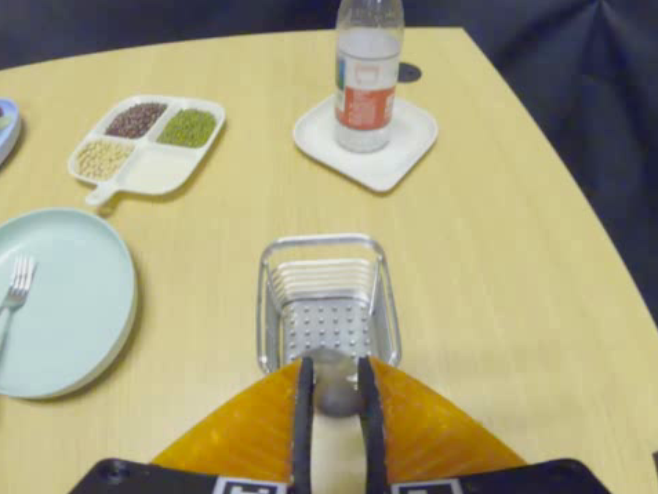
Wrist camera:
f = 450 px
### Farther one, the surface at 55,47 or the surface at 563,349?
Farther: the surface at 55,47

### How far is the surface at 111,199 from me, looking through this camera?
The depth is 0.414 m.

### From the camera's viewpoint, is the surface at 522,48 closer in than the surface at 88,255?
no

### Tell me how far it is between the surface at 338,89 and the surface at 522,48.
Just about 0.604 m.

